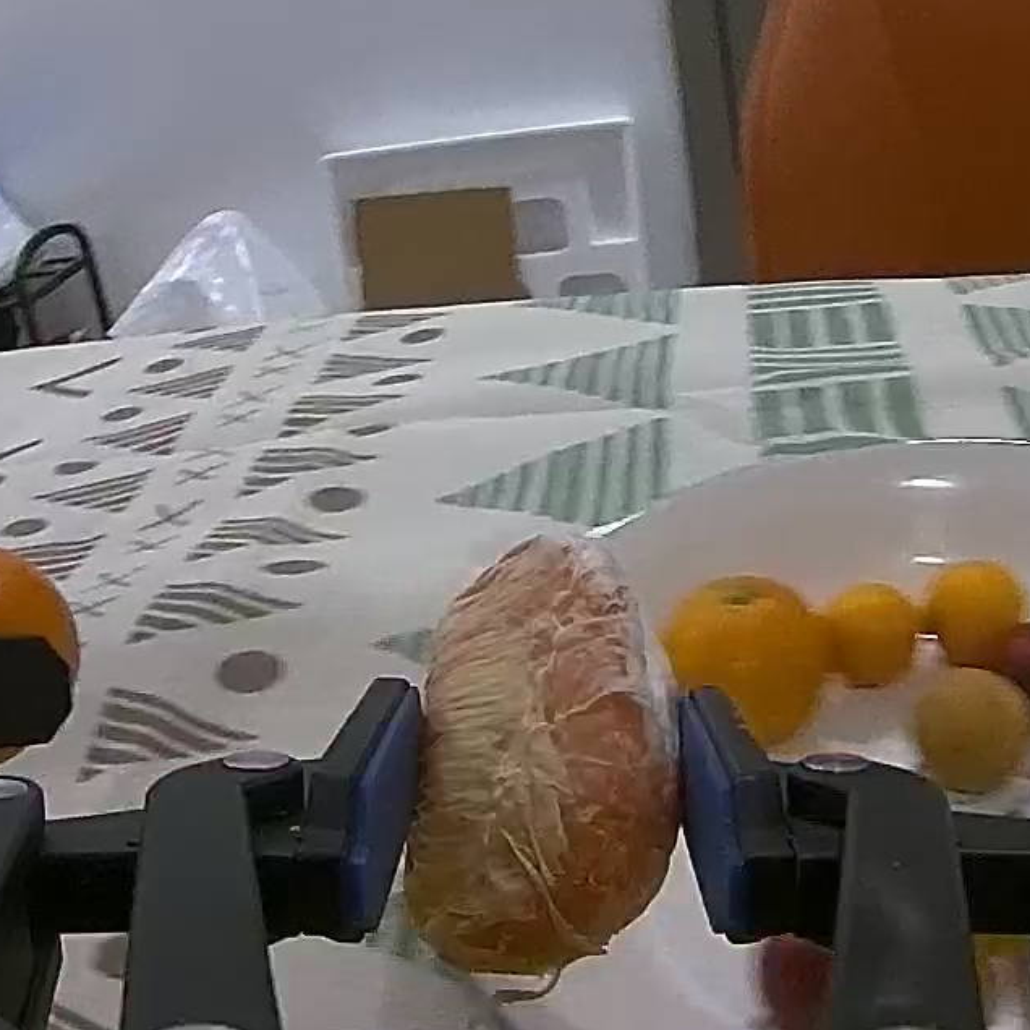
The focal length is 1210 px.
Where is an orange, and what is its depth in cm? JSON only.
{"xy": [750, 638], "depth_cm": 24.8}
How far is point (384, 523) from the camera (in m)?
0.377
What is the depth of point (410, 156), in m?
1.732
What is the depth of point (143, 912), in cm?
7.0
